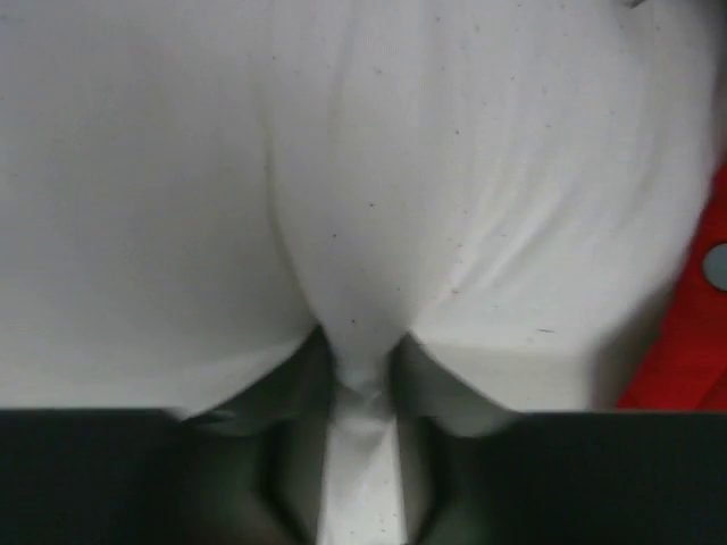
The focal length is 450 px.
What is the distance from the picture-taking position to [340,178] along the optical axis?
0.17 meters

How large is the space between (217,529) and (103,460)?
0.02 meters

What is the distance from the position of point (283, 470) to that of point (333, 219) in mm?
116

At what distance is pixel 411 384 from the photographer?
9.4 centimetres

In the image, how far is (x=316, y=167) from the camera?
165 millimetres

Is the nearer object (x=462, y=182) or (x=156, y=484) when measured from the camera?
(x=156, y=484)

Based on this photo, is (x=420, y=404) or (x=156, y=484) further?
(x=420, y=404)

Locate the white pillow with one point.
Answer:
(364, 227)

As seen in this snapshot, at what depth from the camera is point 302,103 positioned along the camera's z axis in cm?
15.8

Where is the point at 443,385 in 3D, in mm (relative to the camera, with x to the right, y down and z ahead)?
(16, 22, 91)

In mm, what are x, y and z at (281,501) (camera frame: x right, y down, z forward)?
(-12, 32, 65)

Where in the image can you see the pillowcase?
(545, 250)

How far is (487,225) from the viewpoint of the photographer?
0.545 feet

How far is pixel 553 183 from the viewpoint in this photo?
170 mm

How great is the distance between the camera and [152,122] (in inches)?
6.34

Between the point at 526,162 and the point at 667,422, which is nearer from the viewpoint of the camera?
the point at 667,422

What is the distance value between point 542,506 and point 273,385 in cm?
6.7

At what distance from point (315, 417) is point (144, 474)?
0.223ft

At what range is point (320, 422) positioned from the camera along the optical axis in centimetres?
10.9
